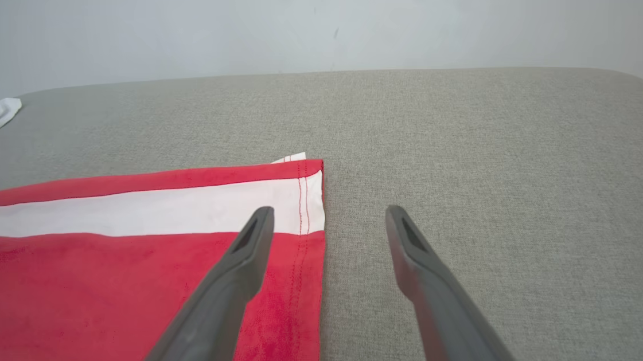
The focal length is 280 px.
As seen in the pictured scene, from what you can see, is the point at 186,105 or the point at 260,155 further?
the point at 186,105

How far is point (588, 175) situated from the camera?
0.643 feet

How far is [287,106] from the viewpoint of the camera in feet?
0.99

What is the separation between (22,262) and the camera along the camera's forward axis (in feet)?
0.60

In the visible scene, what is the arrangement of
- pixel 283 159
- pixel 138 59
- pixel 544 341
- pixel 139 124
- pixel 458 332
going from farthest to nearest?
pixel 138 59
pixel 139 124
pixel 283 159
pixel 544 341
pixel 458 332

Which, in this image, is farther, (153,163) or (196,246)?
(153,163)

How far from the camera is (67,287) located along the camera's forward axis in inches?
6.59

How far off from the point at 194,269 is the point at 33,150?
11.19 inches

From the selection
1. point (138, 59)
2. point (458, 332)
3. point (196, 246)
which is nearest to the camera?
point (458, 332)

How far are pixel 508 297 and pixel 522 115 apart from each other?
184 mm

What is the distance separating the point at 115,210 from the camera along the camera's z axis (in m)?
0.20

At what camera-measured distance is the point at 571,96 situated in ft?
0.89

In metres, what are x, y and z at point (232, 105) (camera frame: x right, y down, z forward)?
(-0.098, -0.082, 0.317)

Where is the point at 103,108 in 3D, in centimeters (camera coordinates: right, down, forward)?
(-27.0, -9.0, 35.7)

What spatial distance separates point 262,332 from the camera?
0.14 metres

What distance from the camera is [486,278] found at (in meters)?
0.15

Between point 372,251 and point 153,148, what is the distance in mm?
226

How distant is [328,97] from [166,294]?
23.3 centimetres

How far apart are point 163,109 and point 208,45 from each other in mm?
265

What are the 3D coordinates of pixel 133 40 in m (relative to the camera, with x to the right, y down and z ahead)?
(-0.361, -0.269, 0.551)

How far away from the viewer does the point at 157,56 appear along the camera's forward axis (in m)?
0.56

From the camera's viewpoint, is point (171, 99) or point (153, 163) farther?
point (171, 99)

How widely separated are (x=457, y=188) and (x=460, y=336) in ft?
0.52
